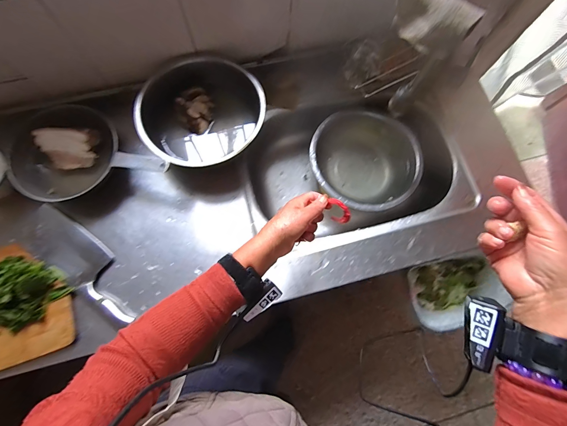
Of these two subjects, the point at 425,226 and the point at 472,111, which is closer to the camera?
the point at 425,226

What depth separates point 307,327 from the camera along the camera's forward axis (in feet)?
4.23

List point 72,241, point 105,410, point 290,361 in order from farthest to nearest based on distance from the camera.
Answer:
point 290,361
point 72,241
point 105,410

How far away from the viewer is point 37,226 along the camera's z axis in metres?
0.58

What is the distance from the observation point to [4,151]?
1.899 ft

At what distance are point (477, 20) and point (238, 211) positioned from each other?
19.60 inches

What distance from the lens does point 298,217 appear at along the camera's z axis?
41.4 cm

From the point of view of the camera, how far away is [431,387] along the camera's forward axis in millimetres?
1249

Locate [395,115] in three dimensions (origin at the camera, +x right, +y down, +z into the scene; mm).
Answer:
(230, -200, 591)

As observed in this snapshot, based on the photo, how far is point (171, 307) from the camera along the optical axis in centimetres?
35.6

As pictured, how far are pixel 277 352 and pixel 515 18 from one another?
4.008ft

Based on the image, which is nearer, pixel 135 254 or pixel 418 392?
pixel 135 254

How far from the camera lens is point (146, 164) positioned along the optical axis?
0.55 metres

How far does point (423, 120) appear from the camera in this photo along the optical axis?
68.4 cm

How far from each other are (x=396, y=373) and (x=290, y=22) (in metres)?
1.39

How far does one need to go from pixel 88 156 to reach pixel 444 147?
784mm

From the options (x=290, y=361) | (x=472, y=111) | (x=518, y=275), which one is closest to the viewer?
(x=518, y=275)

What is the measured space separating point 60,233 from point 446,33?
0.77 m

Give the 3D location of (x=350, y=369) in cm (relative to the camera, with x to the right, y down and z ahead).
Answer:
(29.7, 69.4, 127.2)

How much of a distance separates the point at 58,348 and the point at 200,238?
0.32m

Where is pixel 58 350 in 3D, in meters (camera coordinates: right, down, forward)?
(-0.412, 0.253, 0.527)

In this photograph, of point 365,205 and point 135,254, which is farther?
point 365,205

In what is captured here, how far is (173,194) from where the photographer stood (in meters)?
0.60
